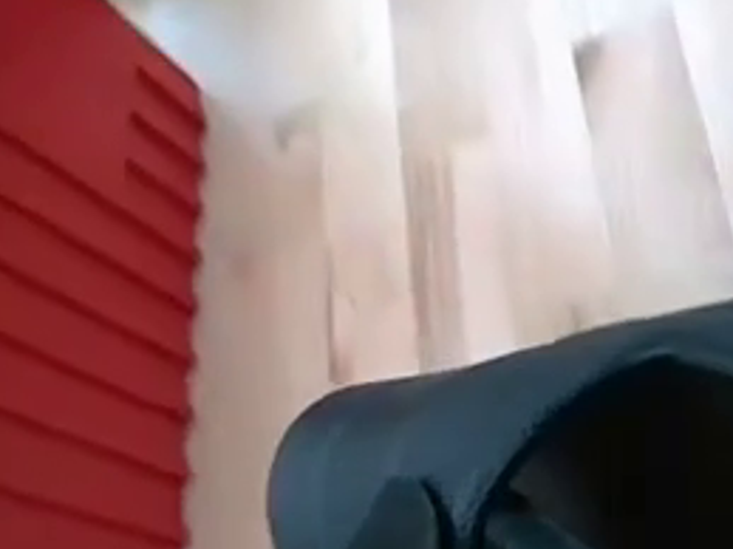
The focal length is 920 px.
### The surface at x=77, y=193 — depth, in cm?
43.7 cm

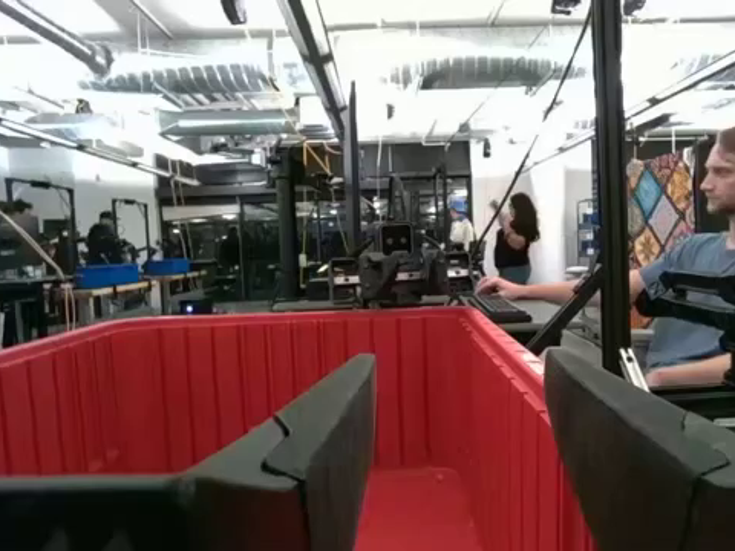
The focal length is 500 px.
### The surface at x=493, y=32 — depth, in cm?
378.3 cm

